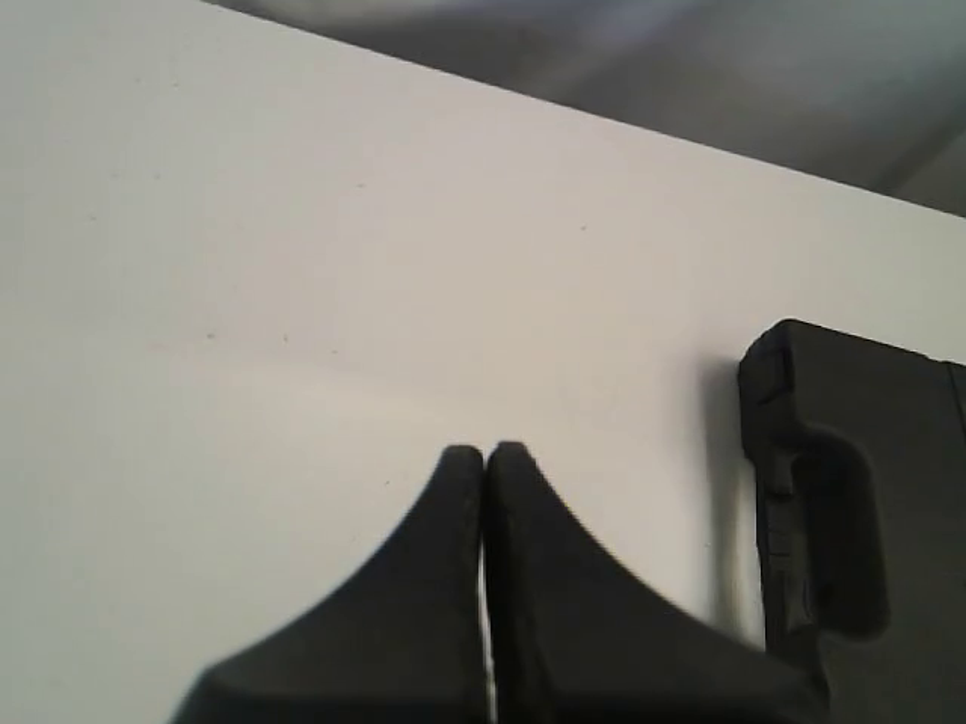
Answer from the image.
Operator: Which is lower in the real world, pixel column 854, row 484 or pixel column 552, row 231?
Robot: Pixel column 552, row 231 is lower.
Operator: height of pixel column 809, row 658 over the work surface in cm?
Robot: Its height is 5.6 cm.
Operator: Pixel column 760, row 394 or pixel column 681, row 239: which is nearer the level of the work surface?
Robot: Pixel column 681, row 239 is lower.
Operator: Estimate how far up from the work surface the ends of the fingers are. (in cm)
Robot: I'd estimate 28.4 cm.
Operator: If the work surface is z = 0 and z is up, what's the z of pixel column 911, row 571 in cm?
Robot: Its height is 6.3 cm.
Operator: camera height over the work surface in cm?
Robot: The camera is at 39.8 cm.
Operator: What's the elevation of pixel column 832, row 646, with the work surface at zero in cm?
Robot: It's 5.6 cm up.
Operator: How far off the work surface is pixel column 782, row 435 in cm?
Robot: Its height is 5.1 cm.
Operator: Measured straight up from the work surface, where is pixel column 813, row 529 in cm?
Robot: Its height is 3.3 cm.
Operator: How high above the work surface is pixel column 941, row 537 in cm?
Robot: It's 6.3 cm up.
